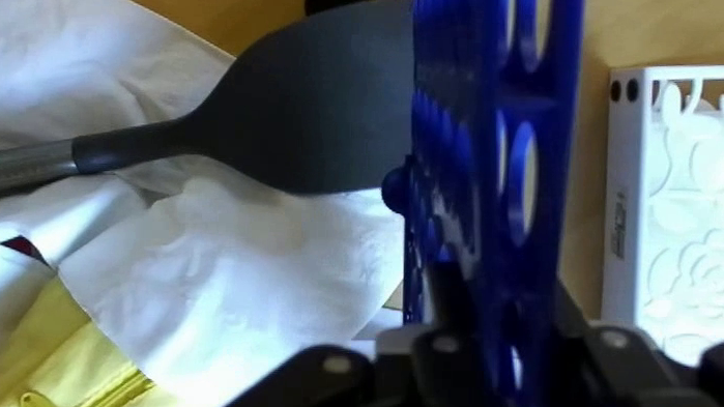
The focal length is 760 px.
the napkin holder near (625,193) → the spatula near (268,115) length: 0.184 meters
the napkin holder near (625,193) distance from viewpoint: 0.386 meters
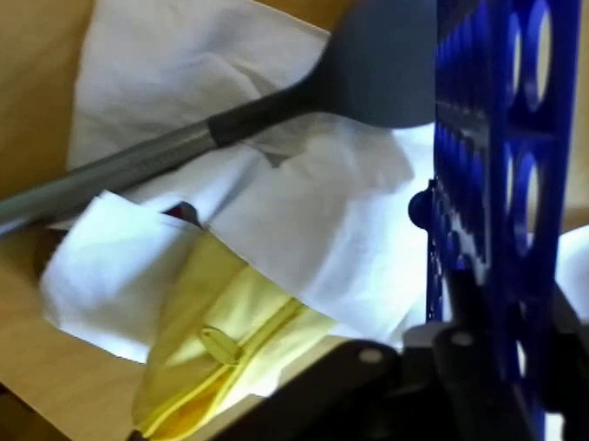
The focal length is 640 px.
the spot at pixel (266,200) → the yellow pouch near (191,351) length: 0.093 meters
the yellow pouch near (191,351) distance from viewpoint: 0.357 meters
